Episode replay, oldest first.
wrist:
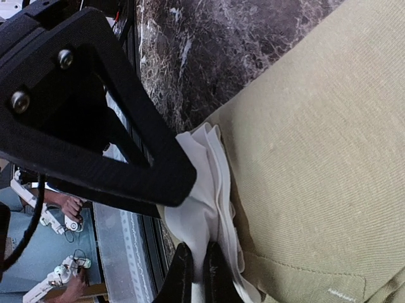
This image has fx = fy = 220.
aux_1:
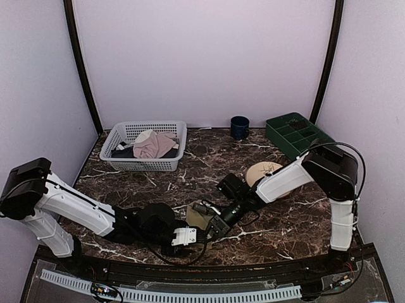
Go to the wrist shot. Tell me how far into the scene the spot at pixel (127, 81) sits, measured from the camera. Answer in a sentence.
Its depth is about 7.3 cm.
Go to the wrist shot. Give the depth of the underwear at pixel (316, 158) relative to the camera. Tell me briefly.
Around 6.2 cm.
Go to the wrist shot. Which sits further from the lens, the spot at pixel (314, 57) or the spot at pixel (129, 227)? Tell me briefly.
Farther: the spot at pixel (129, 227)
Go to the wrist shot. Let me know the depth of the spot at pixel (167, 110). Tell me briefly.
Depth: 15.4 cm.
